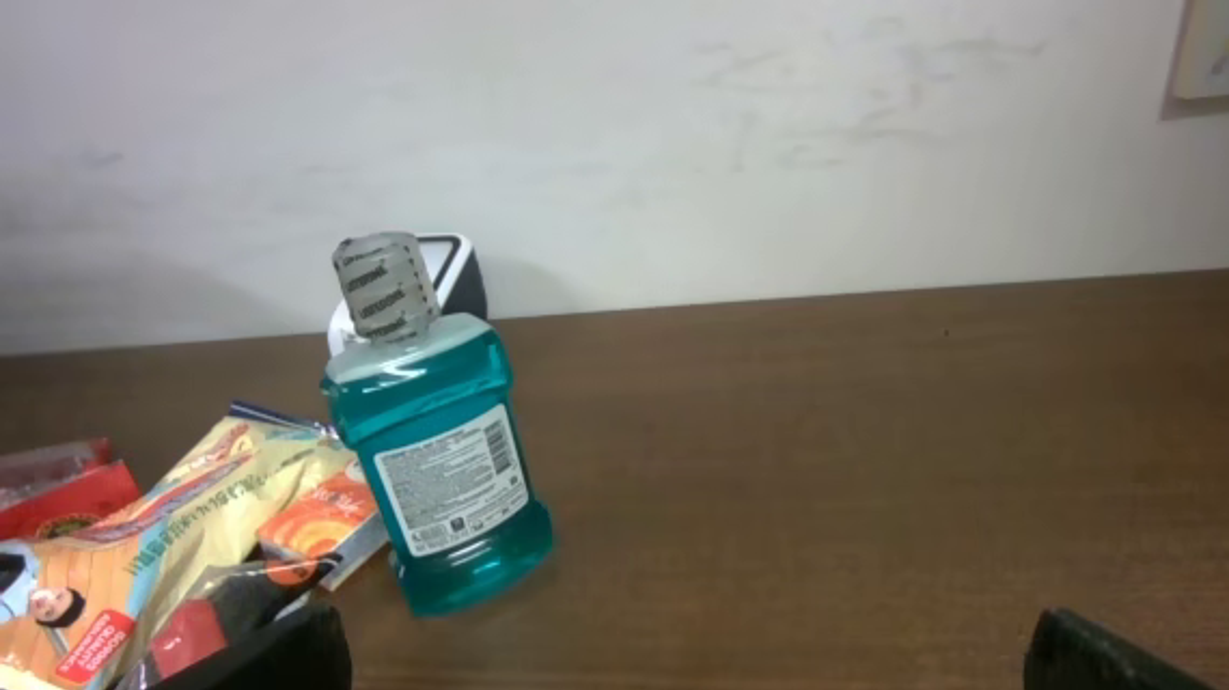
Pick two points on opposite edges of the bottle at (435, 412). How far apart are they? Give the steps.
Physical size ≈ 6.7 cm
Edges: (345, 443), (507, 389)
Apparent size = sqrt((507 - 345)^2 + (443 - 389)^2) = 171 px
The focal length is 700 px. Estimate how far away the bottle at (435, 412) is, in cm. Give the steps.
Distance from the camera = focal length * physical size / apparent size = 700 * 6.7 / 171 = 27.4 cm
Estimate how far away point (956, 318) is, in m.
0.558
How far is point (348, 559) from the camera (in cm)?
35.8
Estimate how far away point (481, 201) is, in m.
0.598
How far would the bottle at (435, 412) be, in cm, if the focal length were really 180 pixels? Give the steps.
Distance from the camera = focal length * physical size / apparent size = 180 * 6.7 / 171 = 7.1 cm
